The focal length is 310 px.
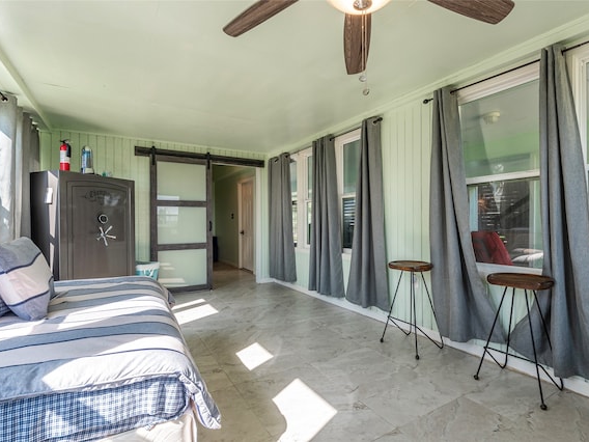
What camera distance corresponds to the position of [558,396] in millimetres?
1990

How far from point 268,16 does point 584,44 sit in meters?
2.16

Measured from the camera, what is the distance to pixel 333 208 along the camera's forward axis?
13.7 ft

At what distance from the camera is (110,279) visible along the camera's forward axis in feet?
7.95

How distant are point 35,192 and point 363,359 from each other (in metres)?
3.82

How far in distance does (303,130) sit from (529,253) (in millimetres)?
3150

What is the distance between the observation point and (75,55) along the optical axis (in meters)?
2.44

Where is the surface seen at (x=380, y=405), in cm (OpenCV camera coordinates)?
(55, 117, 193)

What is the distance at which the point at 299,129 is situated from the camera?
14.5 ft

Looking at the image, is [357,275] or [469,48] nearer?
[469,48]

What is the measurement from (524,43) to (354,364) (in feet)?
9.18

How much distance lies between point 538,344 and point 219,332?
2.79 meters

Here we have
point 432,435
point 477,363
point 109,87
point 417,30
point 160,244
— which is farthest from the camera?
point 160,244

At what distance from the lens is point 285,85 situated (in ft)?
9.70

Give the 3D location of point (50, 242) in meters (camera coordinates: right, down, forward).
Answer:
(-2.59, 0.23, 3.30)

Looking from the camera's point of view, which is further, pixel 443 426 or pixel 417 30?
pixel 417 30

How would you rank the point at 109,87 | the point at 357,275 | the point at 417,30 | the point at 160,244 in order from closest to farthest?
1. the point at 417,30
2. the point at 109,87
3. the point at 357,275
4. the point at 160,244

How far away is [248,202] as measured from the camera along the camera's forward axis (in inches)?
282

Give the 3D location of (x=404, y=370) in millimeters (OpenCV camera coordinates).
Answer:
(867, 1172, 2371)

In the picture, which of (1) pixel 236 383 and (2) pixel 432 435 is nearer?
(2) pixel 432 435

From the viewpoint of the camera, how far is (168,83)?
292cm

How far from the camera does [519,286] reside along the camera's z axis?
195cm

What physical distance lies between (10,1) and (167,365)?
2.30 meters
